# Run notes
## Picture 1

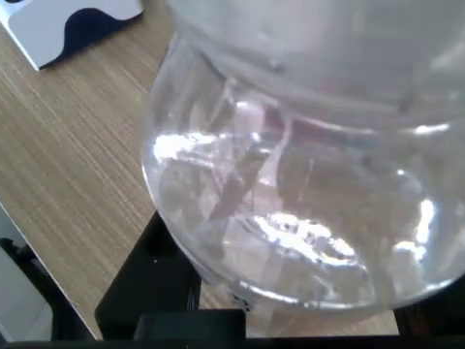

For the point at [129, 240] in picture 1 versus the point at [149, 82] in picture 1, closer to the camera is the point at [129, 240] in picture 1.
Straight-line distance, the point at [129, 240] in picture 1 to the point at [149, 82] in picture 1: 14.8 cm.
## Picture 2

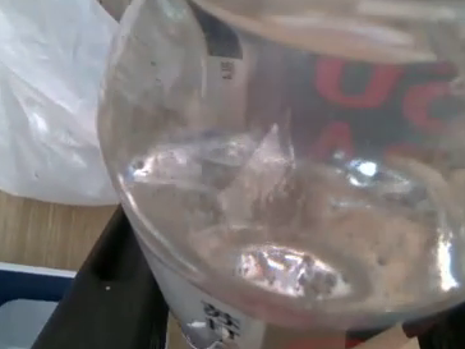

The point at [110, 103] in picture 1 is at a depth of 29.5 cm.
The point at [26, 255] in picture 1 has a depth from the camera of 86.2 cm.
